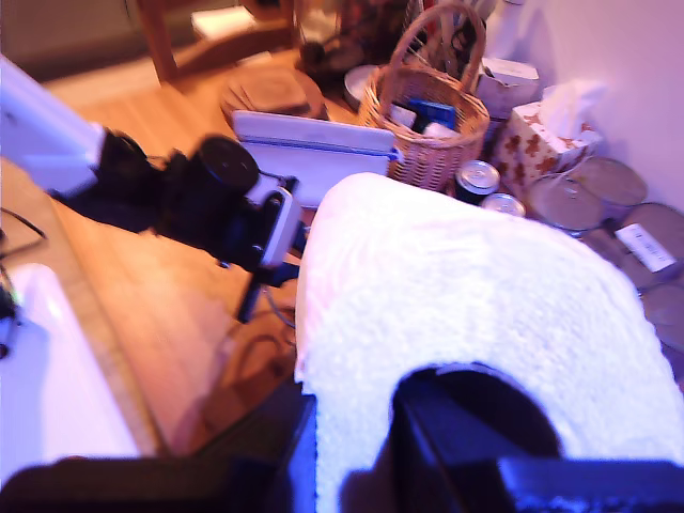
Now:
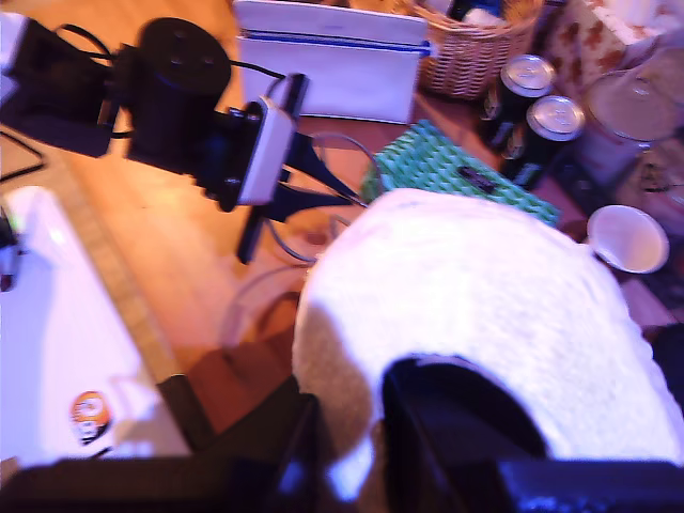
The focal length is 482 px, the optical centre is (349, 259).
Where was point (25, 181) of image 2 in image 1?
[26, 258]
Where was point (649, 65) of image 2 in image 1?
[577, 169]
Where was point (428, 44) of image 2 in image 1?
[395, 150]
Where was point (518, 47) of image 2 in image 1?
[470, 154]
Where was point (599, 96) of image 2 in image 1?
[538, 194]
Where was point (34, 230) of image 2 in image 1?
[32, 303]
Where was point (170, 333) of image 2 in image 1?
[156, 401]
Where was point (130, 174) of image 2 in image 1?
[128, 256]
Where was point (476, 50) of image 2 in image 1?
[434, 156]
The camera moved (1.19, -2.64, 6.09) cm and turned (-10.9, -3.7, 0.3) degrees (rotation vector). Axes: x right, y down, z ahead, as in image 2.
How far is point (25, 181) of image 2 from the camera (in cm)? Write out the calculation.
Same point in image 1: (26, 258)
Lens distortion: small
With the camera's turn undone = (26, 258) rotated by (10.9, 3.7, -0.3) degrees = (64, 169)
Disparity in x = 64 - 25 = 39 px
Pixels from centre = 64 - 349 = -285 px
Depth = (focal length * move right - pixels from centre * move ahead) / disparity = (482 * 1.19 - (-285) * 6.09) / 39 = (573.58 - (-1735.65)) / 39 = 2309.23 / 39 = 59.2 cm
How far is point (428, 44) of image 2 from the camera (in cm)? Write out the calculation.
Same point in image 1: (395, 150)
Lens distortion: small
With the camera's turn undone = (395, 150) rotated by (10.9, 3.7, -0.3) degrees = (430, 46)
Disparity in x = 430 - 428 = 2 px, too small to triangulate
Depth ≈ 58.5 cm
